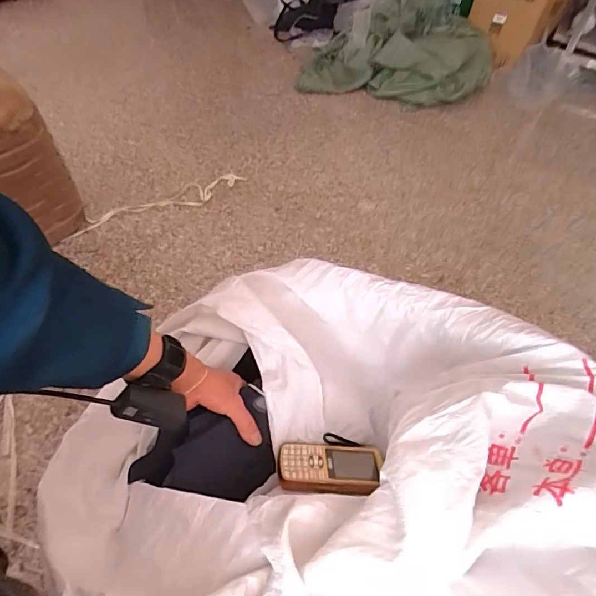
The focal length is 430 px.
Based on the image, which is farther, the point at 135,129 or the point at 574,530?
the point at 135,129

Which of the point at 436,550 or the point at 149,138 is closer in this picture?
the point at 436,550

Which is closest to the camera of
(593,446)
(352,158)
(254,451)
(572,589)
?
(572,589)

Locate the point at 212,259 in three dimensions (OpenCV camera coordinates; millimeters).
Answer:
(-186, -83, 921)

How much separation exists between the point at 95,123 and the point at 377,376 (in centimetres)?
114.5

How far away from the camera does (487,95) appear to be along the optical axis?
1.28 m

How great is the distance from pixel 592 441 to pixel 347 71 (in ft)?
3.86

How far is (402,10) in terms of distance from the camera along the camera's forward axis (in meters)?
1.18

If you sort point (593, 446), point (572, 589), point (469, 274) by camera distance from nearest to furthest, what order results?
1. point (572, 589)
2. point (593, 446)
3. point (469, 274)

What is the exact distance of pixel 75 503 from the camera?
472 mm

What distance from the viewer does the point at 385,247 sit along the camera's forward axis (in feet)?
3.19

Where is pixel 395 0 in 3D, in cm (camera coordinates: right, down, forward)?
(27.4, -83.7, 120.2)

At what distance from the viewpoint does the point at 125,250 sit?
0.93 meters

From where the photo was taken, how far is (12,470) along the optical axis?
633 millimetres

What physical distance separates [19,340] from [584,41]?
1.91 m

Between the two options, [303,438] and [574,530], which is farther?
[303,438]

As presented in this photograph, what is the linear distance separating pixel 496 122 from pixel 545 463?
3.549 feet

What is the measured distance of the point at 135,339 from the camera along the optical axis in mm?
396

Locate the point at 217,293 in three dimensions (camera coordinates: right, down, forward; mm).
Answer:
(-113, -6, 596)

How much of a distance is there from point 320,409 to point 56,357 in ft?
1.04

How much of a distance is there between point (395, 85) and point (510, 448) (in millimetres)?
1121

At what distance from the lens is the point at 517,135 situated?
1221mm

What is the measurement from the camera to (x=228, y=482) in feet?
1.64
